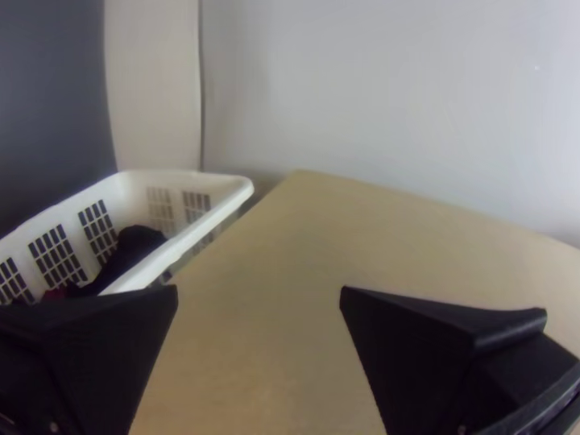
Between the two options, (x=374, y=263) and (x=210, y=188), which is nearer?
(x=374, y=263)

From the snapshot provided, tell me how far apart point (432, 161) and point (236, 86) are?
1.806 feet

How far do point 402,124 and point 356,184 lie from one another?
0.632 ft

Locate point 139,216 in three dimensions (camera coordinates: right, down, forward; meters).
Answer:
(-0.373, -0.004, 0.622)

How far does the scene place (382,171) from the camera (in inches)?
25.77

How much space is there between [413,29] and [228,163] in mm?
651

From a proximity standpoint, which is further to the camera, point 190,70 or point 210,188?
point 190,70

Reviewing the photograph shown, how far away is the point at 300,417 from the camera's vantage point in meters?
0.168

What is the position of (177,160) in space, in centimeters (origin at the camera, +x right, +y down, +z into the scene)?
(-40.0, -20.8, 92.8)

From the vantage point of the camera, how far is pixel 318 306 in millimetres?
273

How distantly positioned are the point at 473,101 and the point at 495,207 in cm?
26.4

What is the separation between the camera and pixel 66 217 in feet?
1.525

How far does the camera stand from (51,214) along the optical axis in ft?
1.406

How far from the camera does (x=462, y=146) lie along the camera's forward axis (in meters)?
0.546

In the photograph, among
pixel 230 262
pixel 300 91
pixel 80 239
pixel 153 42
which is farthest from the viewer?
pixel 153 42

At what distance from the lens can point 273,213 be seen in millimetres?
437

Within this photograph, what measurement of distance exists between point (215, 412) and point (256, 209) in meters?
0.324

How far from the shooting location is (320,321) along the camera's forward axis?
0.256 m

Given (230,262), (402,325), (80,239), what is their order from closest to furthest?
(402,325)
(230,262)
(80,239)

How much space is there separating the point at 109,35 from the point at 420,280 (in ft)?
4.369

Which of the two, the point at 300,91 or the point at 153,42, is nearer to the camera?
the point at 300,91

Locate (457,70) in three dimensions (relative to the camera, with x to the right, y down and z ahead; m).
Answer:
(0.386, -0.326, 0.477)

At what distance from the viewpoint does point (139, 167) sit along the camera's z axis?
1037mm
